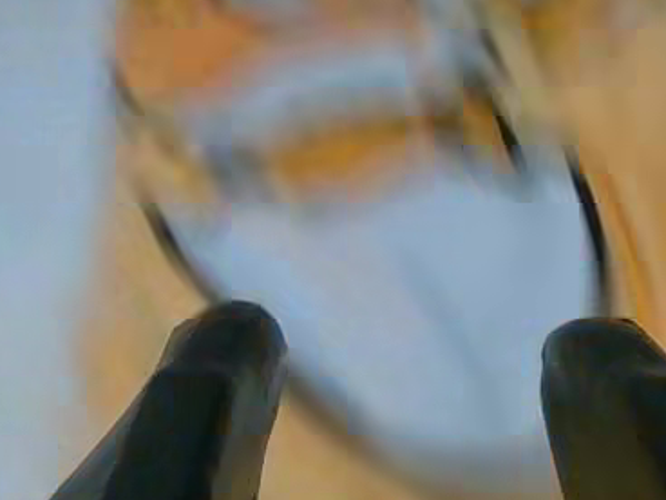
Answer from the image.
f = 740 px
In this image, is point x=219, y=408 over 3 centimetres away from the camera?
Yes.
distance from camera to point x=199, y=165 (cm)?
Close to 30.5 centimetres.
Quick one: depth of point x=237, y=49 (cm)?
Its depth is about 39.4 centimetres.
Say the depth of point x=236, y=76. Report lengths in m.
Point x=236, y=76 sits about 0.364 metres away.
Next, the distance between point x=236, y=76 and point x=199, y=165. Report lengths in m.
~0.077 metres
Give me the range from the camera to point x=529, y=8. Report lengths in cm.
36.8 centimetres.
